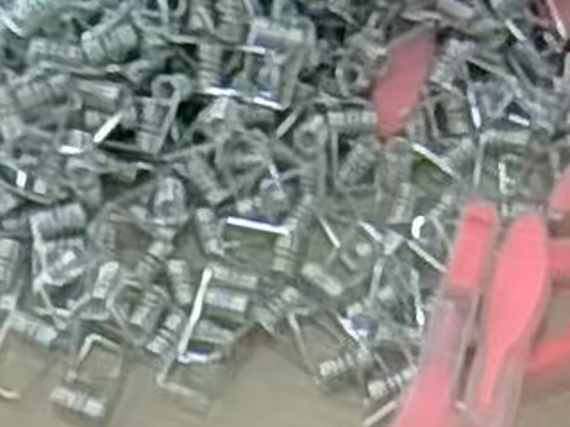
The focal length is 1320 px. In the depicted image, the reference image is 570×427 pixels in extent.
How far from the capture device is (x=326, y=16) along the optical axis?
37.6cm

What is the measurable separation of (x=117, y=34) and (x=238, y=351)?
90 millimetres

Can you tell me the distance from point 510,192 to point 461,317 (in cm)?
5.2

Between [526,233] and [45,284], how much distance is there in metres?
0.12

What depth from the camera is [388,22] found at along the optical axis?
37.2 centimetres

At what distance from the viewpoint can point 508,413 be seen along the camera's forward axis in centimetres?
31.2

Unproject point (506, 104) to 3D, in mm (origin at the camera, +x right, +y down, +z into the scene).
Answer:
(61, -30, 367)

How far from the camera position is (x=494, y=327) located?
32.0 cm

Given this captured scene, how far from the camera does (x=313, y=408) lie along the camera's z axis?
0.33 metres

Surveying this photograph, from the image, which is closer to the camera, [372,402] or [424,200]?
[372,402]

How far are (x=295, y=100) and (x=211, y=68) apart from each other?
0.084ft

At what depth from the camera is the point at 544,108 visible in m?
0.37

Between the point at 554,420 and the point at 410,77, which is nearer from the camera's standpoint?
the point at 554,420

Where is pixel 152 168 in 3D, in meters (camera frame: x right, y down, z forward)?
(-0.036, -0.012, 0.360)

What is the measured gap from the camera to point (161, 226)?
0.35m

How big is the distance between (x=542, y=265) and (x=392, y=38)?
8.4 centimetres

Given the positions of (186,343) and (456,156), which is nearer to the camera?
(186,343)

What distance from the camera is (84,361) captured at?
1.091 ft

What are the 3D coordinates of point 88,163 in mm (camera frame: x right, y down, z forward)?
(-52, -13, 350)

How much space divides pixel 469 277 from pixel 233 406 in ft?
0.22

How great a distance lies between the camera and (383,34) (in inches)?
14.58
